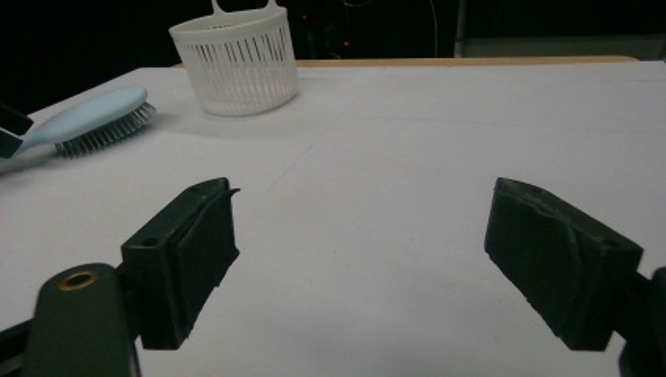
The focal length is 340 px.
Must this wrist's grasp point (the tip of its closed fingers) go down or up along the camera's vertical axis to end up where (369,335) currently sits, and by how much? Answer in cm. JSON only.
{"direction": "down", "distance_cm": 6.1}

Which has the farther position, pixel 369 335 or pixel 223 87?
pixel 223 87

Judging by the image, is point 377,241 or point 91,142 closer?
point 377,241

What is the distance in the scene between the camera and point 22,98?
101.4 cm

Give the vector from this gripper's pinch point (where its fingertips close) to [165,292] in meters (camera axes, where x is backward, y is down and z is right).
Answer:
(0.048, 0.013, -0.040)

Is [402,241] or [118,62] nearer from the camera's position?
[402,241]

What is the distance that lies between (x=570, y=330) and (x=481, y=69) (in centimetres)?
38.7

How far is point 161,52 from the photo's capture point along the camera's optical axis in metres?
1.424

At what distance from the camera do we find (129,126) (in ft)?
1.244

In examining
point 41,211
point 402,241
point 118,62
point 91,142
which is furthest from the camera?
point 118,62

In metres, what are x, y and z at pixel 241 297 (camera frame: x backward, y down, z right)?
(-0.181, 0.058, -0.049)

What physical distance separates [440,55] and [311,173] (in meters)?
1.583

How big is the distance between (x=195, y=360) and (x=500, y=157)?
0.765ft

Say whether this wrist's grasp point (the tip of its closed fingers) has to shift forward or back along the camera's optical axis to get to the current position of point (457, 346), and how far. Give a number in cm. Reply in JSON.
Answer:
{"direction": "forward", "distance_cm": 3.3}

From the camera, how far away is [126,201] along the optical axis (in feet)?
0.902

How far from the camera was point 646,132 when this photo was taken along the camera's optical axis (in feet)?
0.827

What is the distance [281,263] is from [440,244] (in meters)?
0.091

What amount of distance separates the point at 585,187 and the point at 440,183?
0.288 feet

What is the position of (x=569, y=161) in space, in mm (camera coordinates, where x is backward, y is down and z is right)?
(-237, -19, 166)

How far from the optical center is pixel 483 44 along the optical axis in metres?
1.519

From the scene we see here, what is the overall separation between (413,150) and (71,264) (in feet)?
0.836

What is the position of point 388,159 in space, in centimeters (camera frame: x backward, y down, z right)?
(-26.8, -2.3, 4.4)

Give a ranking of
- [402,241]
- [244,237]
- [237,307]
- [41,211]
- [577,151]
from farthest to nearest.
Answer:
1. [41,211]
2. [577,151]
3. [244,237]
4. [402,241]
5. [237,307]

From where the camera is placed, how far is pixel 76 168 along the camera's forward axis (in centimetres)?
34.0

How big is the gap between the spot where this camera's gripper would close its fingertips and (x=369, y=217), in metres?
0.108

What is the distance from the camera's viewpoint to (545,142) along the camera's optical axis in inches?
10.24

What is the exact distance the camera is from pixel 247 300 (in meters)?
0.179
